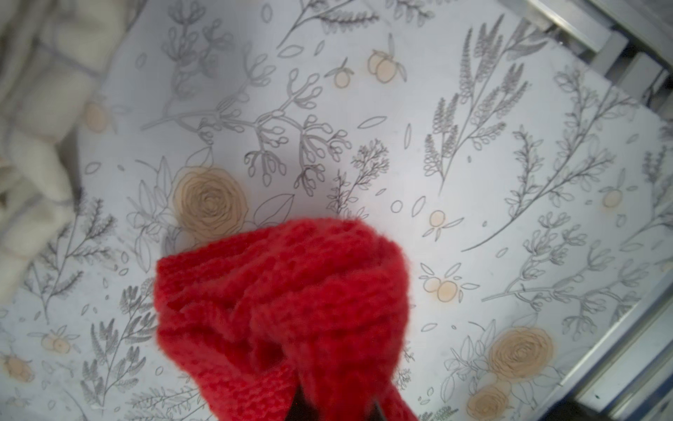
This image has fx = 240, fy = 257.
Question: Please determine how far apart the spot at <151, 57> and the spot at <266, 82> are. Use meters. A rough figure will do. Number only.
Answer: 0.05

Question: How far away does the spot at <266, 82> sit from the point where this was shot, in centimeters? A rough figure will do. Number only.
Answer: 11

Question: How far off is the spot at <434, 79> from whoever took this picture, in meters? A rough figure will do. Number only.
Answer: 0.11

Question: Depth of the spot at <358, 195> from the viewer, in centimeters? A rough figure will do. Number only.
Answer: 12

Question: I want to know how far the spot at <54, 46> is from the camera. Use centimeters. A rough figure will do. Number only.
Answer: 9

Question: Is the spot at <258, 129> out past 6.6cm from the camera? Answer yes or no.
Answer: yes

